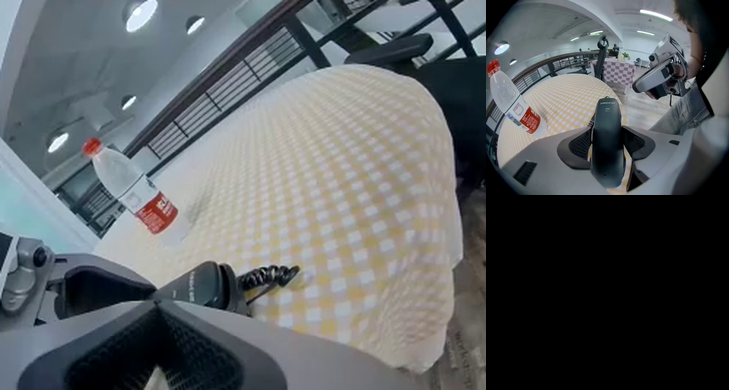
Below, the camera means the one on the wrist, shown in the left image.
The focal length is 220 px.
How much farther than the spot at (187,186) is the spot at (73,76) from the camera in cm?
239 cm
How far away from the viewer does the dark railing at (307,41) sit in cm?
90 cm
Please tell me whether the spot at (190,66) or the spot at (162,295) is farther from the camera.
The spot at (190,66)
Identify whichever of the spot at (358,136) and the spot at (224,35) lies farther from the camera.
The spot at (224,35)
